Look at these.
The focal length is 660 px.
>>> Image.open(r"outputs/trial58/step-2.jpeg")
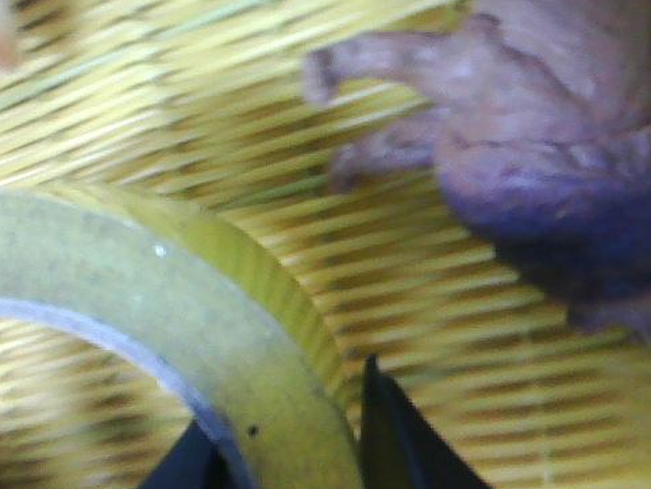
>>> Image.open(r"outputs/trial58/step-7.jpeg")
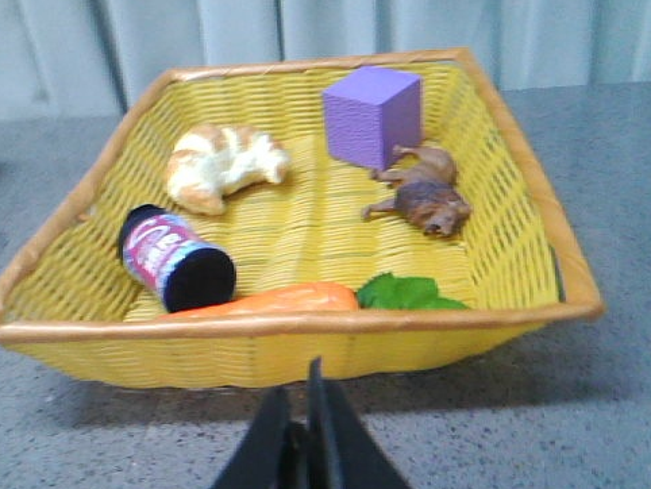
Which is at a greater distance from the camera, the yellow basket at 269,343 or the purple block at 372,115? the purple block
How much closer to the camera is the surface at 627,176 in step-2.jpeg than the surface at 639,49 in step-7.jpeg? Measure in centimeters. 61.7 cm
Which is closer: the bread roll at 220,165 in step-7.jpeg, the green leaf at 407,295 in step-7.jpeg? the green leaf
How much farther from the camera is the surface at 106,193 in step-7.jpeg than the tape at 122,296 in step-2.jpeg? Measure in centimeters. 37.7 cm
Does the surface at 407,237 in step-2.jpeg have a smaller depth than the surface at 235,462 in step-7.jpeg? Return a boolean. false
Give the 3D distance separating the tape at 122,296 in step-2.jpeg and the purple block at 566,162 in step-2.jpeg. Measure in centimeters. 7.1 cm
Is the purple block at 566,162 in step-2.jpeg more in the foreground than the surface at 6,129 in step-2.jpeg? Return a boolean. true
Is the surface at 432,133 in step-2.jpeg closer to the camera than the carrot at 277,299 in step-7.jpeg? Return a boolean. true
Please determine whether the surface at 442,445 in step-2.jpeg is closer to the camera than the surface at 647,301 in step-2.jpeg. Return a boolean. true
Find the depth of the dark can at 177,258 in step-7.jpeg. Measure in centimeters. 36.6 cm
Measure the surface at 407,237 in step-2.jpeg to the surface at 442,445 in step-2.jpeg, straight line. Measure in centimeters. 6.5 cm
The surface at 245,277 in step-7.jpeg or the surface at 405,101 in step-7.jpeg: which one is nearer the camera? the surface at 245,277 in step-7.jpeg
